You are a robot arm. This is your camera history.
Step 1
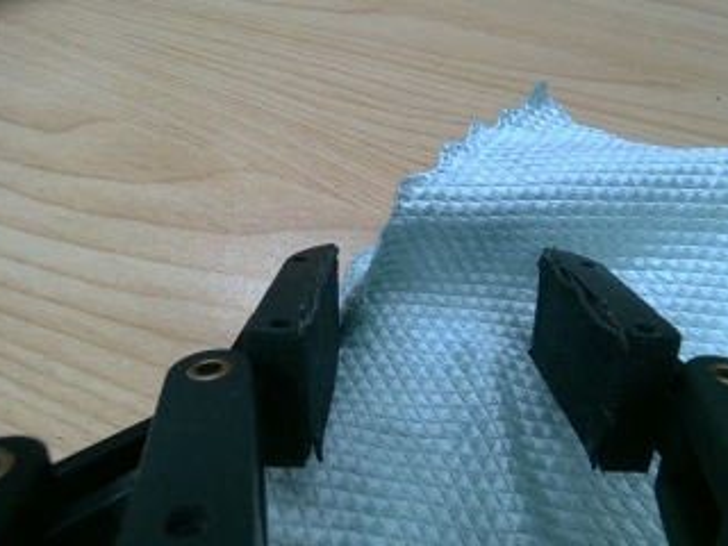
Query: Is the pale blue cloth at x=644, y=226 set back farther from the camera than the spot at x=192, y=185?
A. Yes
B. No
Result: B
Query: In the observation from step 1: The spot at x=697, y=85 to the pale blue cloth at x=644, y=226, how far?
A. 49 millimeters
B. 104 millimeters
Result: B
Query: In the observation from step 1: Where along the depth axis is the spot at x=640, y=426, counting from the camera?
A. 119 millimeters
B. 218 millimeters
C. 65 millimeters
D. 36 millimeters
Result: C
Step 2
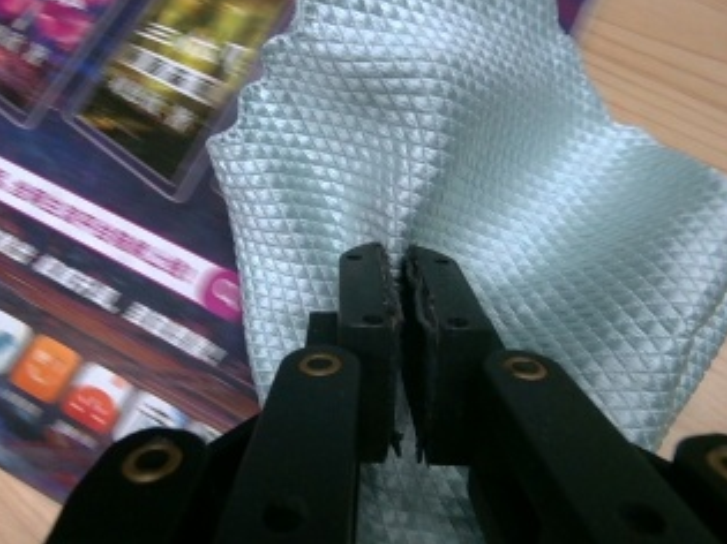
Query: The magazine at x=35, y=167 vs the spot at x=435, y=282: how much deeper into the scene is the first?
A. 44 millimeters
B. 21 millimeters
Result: A
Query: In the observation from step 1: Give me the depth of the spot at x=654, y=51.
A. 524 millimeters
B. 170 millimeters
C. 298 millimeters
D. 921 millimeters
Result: B
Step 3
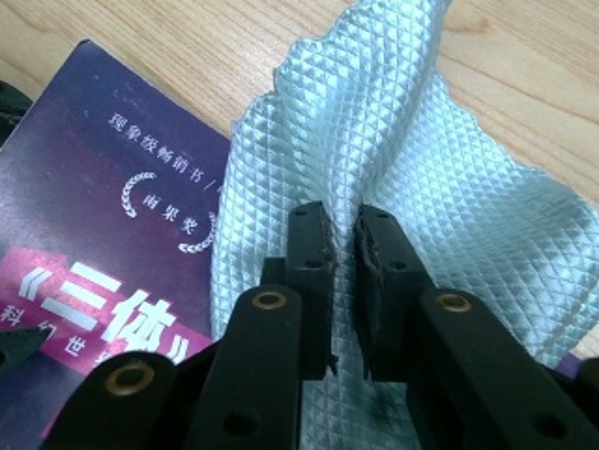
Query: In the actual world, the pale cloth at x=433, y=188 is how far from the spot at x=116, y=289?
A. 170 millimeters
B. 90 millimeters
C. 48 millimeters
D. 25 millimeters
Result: B
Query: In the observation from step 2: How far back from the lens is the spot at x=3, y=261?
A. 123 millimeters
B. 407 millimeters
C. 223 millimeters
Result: A
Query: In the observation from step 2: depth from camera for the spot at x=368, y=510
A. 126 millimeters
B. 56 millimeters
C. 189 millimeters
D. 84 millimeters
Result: D
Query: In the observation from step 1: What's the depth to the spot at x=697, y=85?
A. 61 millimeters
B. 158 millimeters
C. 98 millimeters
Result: B
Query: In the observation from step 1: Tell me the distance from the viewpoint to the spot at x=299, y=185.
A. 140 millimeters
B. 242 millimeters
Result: A
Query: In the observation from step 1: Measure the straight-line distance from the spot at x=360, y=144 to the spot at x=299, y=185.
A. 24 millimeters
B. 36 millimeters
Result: A
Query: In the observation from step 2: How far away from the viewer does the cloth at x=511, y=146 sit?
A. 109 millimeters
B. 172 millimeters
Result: A
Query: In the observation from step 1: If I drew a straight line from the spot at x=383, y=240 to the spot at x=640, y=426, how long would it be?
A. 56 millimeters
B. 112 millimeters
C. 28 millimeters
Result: A
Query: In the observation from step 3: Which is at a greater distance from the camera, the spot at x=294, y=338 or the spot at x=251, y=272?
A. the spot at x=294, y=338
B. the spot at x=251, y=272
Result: B
